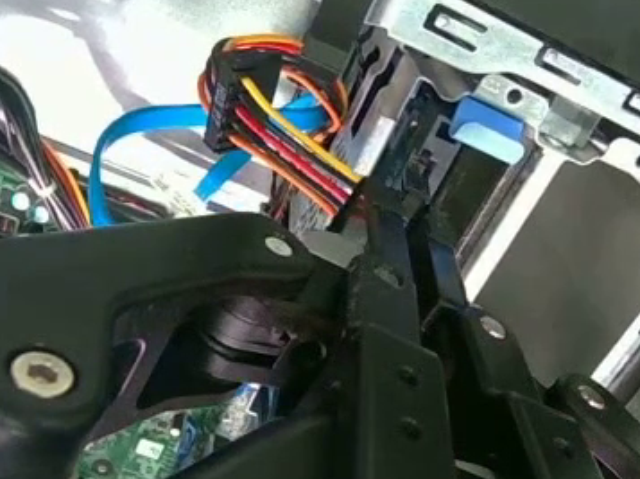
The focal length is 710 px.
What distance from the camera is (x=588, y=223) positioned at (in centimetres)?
24.6

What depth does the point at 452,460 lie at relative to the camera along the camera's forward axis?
82mm

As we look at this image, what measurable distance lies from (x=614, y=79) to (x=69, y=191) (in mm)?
190

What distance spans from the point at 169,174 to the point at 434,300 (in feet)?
0.546

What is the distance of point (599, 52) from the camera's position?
0.450 ft

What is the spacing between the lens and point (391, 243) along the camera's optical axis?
0.458ft

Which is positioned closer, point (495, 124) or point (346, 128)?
point (495, 124)

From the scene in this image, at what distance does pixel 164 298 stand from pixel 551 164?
0.357ft

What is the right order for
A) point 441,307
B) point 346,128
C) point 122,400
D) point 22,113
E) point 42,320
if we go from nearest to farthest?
point 42,320 → point 122,400 → point 441,307 → point 346,128 → point 22,113

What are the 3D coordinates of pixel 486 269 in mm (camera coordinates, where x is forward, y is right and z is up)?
(181, 43, -8)

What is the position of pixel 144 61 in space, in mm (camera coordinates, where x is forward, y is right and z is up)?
(311, -75, 76)

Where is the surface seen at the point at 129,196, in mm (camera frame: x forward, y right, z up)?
(333, -87, 20)

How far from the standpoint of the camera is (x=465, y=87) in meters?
0.158

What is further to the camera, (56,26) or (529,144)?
(56,26)

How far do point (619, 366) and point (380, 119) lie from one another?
89mm

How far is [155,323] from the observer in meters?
0.095

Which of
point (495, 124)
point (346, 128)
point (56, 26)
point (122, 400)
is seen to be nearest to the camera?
point (122, 400)

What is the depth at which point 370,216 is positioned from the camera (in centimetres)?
14.9

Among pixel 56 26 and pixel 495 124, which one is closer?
pixel 495 124

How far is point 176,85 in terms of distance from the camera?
315mm

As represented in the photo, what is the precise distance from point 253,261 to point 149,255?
0.056 feet

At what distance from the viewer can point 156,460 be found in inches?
15.44
